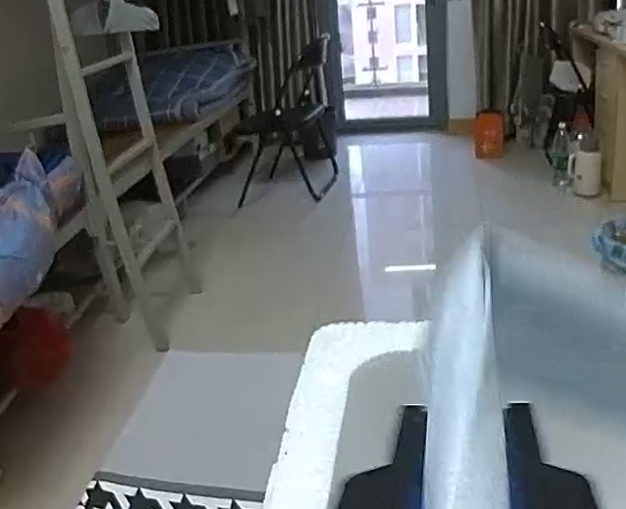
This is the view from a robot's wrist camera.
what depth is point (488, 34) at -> Approximately 329 cm.
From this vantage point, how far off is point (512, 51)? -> Approximately 329 cm.
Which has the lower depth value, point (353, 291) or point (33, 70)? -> Point (353, 291).
